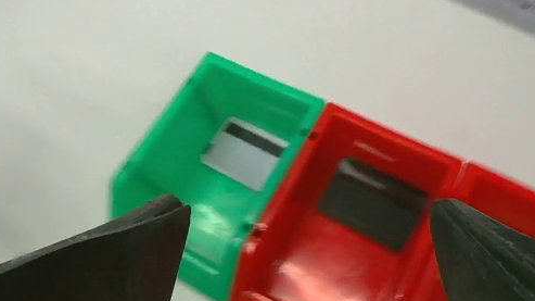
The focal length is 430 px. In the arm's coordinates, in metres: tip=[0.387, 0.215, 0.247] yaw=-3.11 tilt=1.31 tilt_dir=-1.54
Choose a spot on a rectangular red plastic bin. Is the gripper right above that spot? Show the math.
Rectangular red plastic bin: pixel (319, 283)
Going straight down, the gripper lands at: (308, 293)
Offset right in the image ≈ 0.009 m
Offset up in the image ≈ 0.009 m
Image right, in the arm's axes = (cos(yaw), sin(yaw)) = (cos(-3.11), sin(-3.11)) = (-1.000, -0.032)
Image up, in the arm's axes = (-sin(yaw), cos(yaw)) = (0.032, -1.000)
Move = offset right * image right + offset up * image up = 0.009 * (-1.000, -0.032) + 0.009 * (0.032, -1.000) = (-0.009, -0.009) m
Target = tip + move = (0.387, 0.215) + (-0.009, -0.009) = (0.378, 0.206) m
Distance to move = sqrt((-0.009)^2 + (-0.009)^2) = 0.013 m
Lined up (within 0.02 m)? 0.013 < 0.02, so yes
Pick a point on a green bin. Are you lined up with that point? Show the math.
Green bin: pixel (220, 149)
Going straight down, the gripper lands at: (308, 293)
Offset right in the image ≈ -0.088 m
Offset up in the image ≈ 0.135 m
Image right, in the arm's axes = (cos(yaw), sin(yaw)) = (cos(-3.11), sin(-3.11)) = (-1.000, -0.032)
Image up, in the arm's axes = (-sin(yaw), cos(yaw)) = (0.032, -1.000)
Move = offset right * image right + offset up * image up = -0.088 * (-1.000, -0.032) + 0.135 * (0.032, -1.000) = (0.092, -0.132) m
Target = tip + move = (0.387, 0.215) + (0.092, -0.132) = (0.479, 0.083) m
Distance to move = sqrt(0.092^2 + (-0.132)^2) = 0.161 m
Lined up (within 0.02 m)? 0.161 >= 0.02, so no
